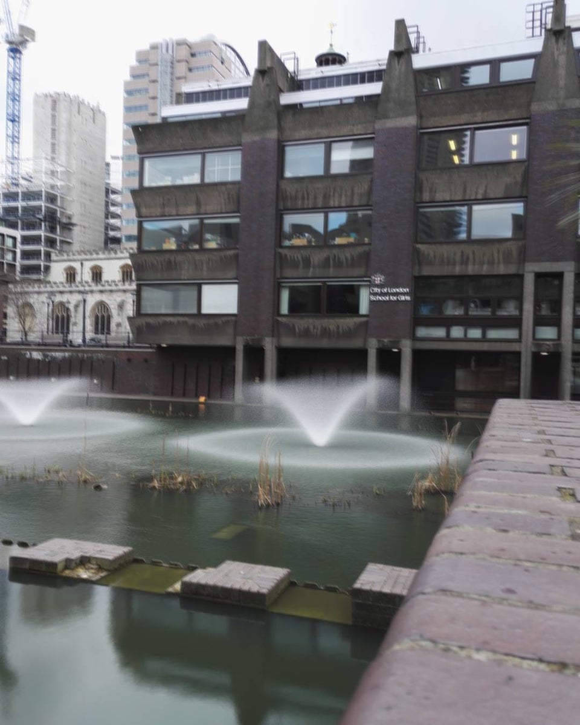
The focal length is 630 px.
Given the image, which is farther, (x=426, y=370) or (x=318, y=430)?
(x=426, y=370)

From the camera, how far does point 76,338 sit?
77312 mm

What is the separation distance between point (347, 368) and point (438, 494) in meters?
23.0

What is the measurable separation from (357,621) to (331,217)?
94.1 feet

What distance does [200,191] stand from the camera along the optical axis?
3494cm

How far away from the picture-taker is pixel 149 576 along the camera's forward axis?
6750 millimetres

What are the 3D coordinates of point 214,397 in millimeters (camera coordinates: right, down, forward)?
(-4418, 2059, 36781)

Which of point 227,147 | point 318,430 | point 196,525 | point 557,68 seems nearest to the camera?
point 196,525

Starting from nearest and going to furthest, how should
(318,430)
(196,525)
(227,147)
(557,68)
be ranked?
(196,525), (318,430), (557,68), (227,147)

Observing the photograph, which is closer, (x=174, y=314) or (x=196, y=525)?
(x=196, y=525)

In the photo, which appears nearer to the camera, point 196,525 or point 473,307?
point 196,525

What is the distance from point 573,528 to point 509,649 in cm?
97

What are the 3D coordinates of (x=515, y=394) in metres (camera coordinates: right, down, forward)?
(11.10, 1.59, 31.14)

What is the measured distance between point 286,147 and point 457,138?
894 centimetres

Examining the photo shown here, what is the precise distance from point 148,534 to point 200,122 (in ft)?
100

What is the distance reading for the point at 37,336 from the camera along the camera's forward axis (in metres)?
78.2

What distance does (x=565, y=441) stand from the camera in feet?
14.9

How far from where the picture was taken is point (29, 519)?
957 cm

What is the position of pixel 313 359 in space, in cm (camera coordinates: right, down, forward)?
(131, -15, 3544)

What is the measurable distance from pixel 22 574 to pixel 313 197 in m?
28.5

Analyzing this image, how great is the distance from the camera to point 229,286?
34438mm

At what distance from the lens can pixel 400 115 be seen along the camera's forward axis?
3105 cm

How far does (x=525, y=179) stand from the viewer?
95.8 ft
